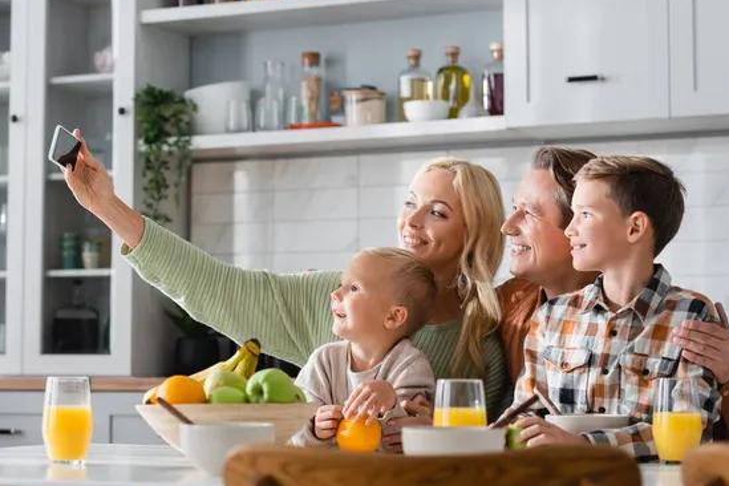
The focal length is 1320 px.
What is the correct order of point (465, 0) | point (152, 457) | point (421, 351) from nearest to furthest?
point (152, 457) → point (421, 351) → point (465, 0)

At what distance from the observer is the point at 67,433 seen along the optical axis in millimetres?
1878

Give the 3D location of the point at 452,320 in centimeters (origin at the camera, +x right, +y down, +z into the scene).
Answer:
(16, 15, 246)

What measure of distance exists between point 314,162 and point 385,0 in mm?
645

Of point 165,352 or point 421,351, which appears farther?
point 165,352

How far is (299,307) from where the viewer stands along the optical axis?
277cm

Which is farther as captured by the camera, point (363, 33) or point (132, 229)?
point (363, 33)

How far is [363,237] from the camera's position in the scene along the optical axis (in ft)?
14.6

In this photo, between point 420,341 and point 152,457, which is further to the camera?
point 420,341

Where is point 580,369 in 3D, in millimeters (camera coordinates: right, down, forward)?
(341, 200, 2078)

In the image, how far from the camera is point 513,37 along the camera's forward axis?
396 cm

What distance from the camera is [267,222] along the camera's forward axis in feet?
15.0

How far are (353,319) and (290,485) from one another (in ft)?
3.25

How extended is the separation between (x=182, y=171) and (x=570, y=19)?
4.58 feet

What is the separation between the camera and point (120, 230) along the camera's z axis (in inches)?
97.8

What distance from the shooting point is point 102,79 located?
450cm

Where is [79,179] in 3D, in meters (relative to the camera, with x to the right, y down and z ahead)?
(-0.53, -0.12, 2.44)

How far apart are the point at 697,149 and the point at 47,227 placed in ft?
7.12

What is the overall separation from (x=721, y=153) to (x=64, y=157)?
2.35 metres

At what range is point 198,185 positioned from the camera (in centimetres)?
465

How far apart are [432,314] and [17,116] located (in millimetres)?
2507

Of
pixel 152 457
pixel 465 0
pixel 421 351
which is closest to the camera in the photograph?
pixel 152 457

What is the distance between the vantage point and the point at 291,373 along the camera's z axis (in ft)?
13.5
